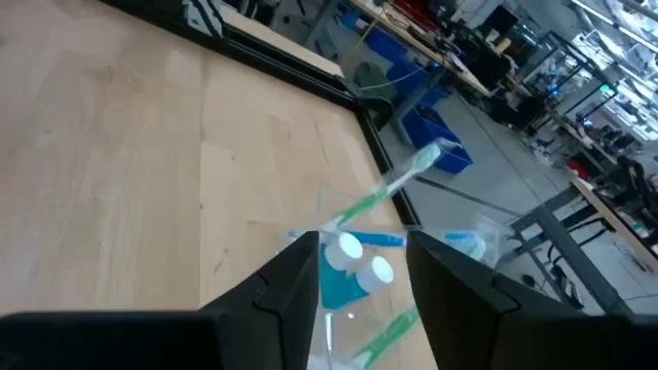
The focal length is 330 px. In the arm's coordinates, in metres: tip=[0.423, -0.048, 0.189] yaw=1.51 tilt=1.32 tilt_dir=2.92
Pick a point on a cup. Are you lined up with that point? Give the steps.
Cup: at (373, 274)
Where the gripper would land if it went straight down: below the image
Offset right in the image ≈ 0.084 m
Offset up in the image ≈ 0.081 m
Image right, in the arm's axes = (cos(yaw), sin(yaw)) = (cos(1.51), sin(1.51)) = (0.061, 0.998)
Image up, in the arm's axes = (-sin(yaw), cos(yaw)) = (-0.998, 0.061)
Move = offset right × image right + offset up × image up = 0.084 × (0.061, 0.998) + 0.081 × (-0.998, 0.061) = (-0.076, 0.089) m
New position = tip + move = (0.423, -0.048) + (-0.076, 0.089) = (0.347, 0.041) m
Length of the move = √((-0.076)² + 0.089²) = 0.117 m
Lined up (within 0.02 m)? 0.117 ≥ 0.02, so no
